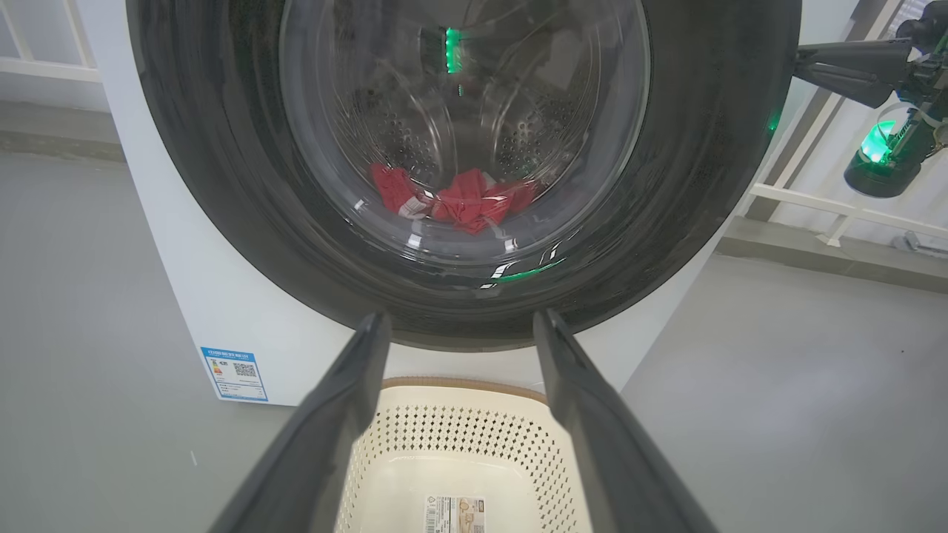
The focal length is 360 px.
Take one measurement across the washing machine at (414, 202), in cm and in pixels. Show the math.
True size ≈ 54.8 cm
Endpoints: (142, 202), (736, 202)
Size in the image = 736 − 142 = 594 px
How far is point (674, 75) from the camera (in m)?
0.299
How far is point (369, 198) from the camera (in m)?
0.403
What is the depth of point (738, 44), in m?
0.262
